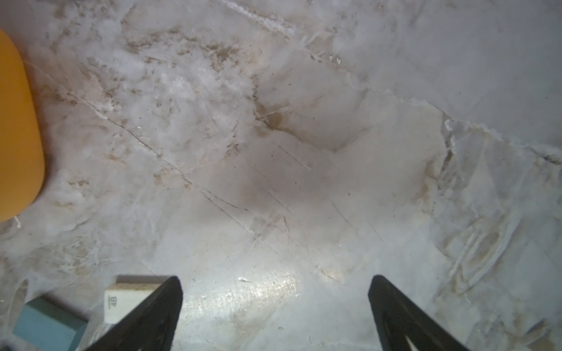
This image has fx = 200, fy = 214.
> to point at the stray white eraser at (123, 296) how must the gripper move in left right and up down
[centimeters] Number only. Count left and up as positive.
[+11.3, -5.1]
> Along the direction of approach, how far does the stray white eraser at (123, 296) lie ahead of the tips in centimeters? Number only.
2.8
